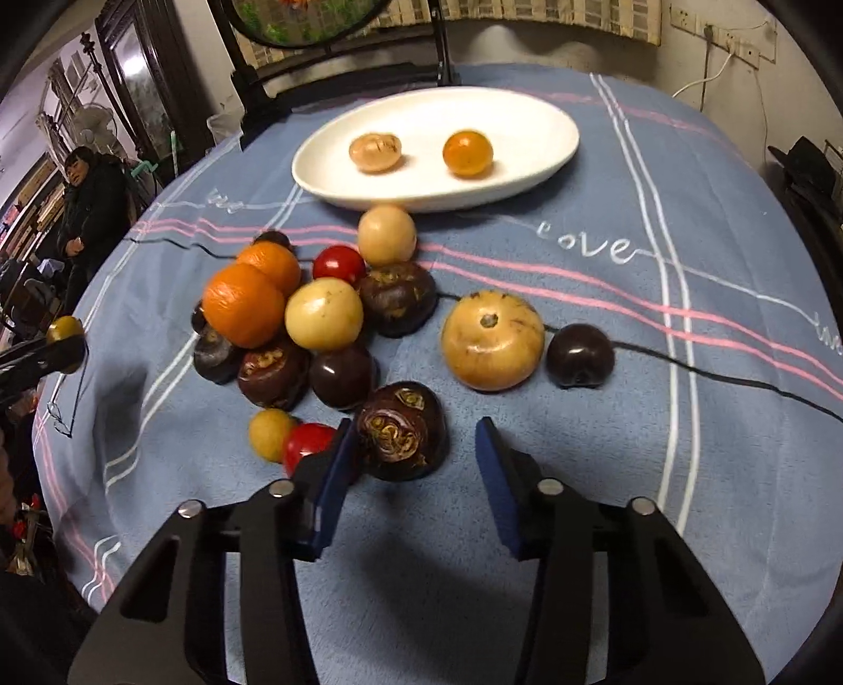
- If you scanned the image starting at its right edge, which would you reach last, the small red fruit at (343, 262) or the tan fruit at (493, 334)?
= the small red fruit
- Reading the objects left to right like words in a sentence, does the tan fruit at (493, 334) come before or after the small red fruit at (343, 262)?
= after
